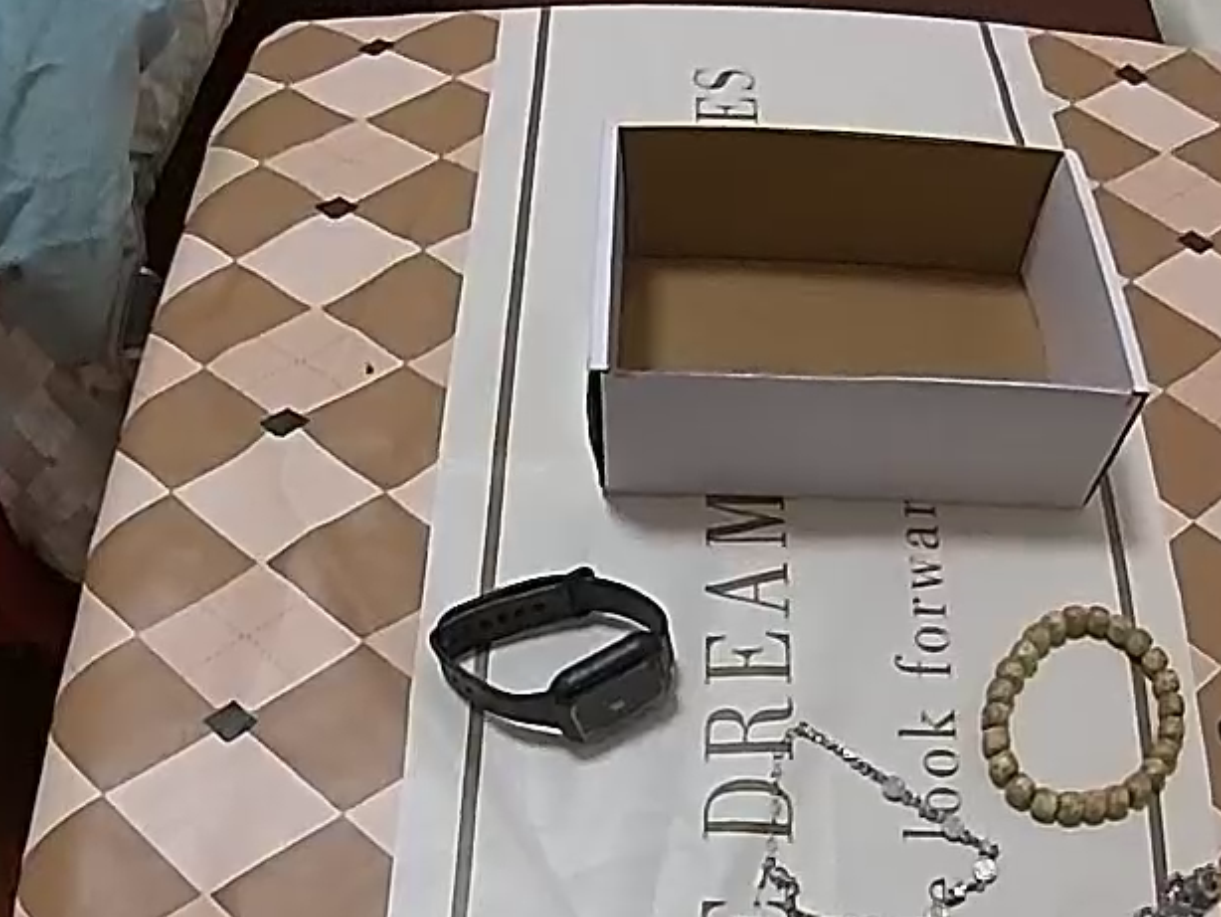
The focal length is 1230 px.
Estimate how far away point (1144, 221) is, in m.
0.480
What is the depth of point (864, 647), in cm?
40.1
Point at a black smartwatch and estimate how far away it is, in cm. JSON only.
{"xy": [619, 683], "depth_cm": 37.3}
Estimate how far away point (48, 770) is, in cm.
40.3
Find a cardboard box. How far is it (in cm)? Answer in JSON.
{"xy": [818, 315], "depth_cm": 46.3}
